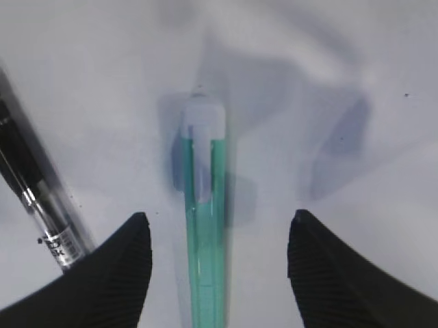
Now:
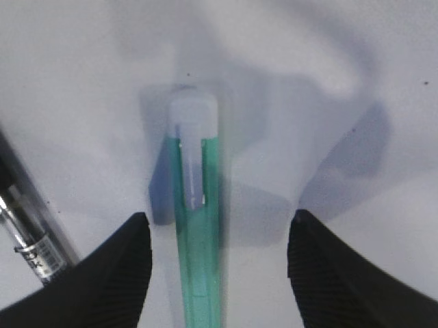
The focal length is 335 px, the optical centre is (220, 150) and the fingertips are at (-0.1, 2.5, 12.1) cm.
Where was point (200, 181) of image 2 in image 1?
[208, 178]
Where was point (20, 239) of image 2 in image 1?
[46, 229]
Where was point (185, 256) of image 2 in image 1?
[193, 247]
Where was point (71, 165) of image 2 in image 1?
[93, 163]
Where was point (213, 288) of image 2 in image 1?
[219, 278]
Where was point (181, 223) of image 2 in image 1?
[191, 217]
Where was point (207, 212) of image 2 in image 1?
[214, 206]
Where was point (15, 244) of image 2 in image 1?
[41, 233]
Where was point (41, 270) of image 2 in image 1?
[62, 258]
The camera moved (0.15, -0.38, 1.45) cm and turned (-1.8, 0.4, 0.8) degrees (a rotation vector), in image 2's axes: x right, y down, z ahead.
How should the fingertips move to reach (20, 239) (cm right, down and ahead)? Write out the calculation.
Same point in image 1: (46, 229)
Lens distortion: small
Without the rotation = (46, 229) rotated by (1.8, -0.4, -0.8) degrees = (45, 221)
Disparity in x = 45 - 20 = 25 px
Pixels from centre = 45 - 220 = -175 px
Depth = (focal length * move right - pixels from centre * move ahead) / disparity = (335 * 0.15 - (-175) * 1.45) / 25 = (50.25 - (-253.75)) / 25 = 304 / 25 = 12.2 cm
Right of the camera = (x - centre x) * depth / focal length = (20 - 220) * 12.2 / 335 = -7.3 cm
Down from the camera = (y - centre y) * depth / focal length = (239 - 150) * 12.2 / 335 = 3.2 cm
Offset = (right, down, depth) - fingertips = (-7.3, 3.2, 12.2) - (-0.1, 2.5, 12.1) = (-7.2, 0.7, 0.1) cm
Is that point where the fingertips would close? no
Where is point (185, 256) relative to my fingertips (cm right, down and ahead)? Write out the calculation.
Same point in image 1: (193, 247)
Lens distortion: small
Without the rotation = (193, 247) rotated by (1.8, -0.4, -0.8) degrees = (192, 236)
Disparity in y = 236 - 256 = -20 px
Pixels from centre = 236 - 150 = 86 px
Depth = (focal length * move down - pixels from centre * move ahead) / disparity = (335 * (-0.38) - 86 * 1.45) / (-20) = (-127.3 - 124.7) / (-20) = -252 / (-20) = 12.6 cm
Right of the camera = (x - centre x) * depth / focal length = (185 - 220) * 12.6 / 335 = -1.3 cm
Down from the camera = (y - centre y) * depth / focal length = (256 - 150) * 12.6 / 335 = 4.0 cm
Offset = (right, down, depth) - fingertips = (-1.3, 4.0, 12.6) - (-0.1, 2.5, 12.1) = (-1.2, 1.5, 0.5) cm
Is that point where the fingertips would close? maybe
